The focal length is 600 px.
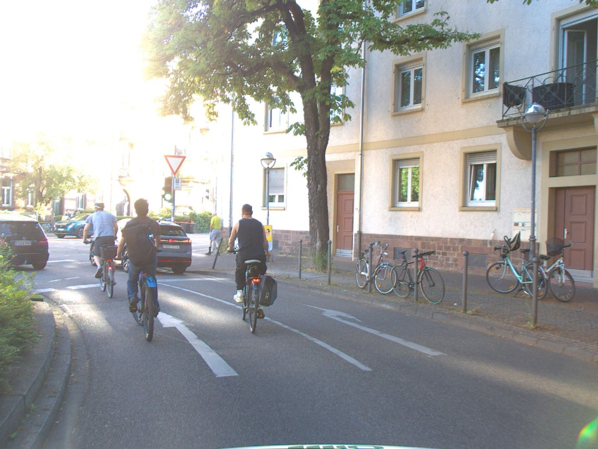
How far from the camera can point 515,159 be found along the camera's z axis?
16289 mm

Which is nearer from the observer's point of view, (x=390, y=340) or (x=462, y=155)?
(x=390, y=340)

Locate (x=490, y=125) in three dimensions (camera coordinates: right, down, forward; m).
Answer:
(5.41, -2.65, 16.99)

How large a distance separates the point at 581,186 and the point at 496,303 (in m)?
5.18

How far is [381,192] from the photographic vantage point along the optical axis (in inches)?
816

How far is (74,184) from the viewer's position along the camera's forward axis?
154 ft

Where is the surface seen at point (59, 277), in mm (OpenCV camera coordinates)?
(-6272, 1327, 15897)

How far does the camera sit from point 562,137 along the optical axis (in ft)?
49.2

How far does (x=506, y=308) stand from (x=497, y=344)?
3048 millimetres

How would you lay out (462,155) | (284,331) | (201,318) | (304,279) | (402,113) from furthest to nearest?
(402,113) → (462,155) → (304,279) → (201,318) → (284,331)

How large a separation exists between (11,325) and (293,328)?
4.24 metres

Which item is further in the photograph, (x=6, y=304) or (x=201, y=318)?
(x=201, y=318)

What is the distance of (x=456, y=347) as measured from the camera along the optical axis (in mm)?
7759

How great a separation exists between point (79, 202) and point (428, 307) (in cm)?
5164

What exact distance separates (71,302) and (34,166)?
38622mm

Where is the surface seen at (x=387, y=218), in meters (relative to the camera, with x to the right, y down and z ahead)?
(3.00, -0.18, 20.45)

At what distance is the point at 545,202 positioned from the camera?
15380mm

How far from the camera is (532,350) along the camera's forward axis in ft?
25.7

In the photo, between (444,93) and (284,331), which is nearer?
(284,331)

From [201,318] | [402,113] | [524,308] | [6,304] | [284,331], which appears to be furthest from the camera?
[402,113]

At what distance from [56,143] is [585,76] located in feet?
132

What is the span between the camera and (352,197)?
2285 centimetres

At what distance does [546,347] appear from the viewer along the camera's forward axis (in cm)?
815
